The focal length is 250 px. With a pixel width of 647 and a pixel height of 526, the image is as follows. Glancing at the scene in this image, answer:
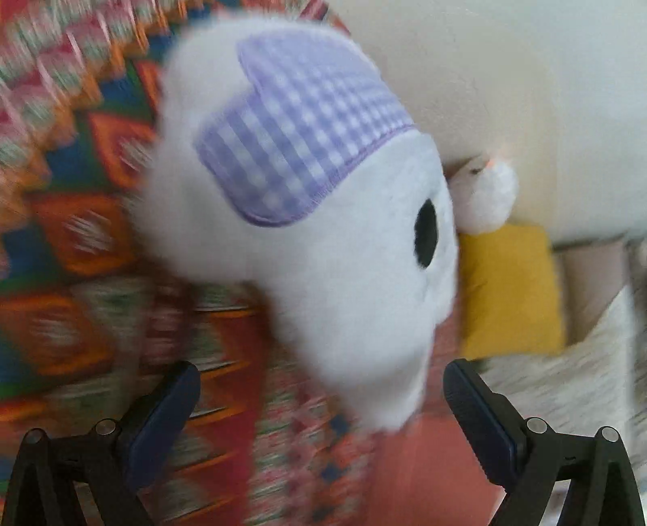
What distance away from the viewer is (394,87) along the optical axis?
0.36 metres

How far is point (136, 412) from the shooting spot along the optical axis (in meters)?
0.05

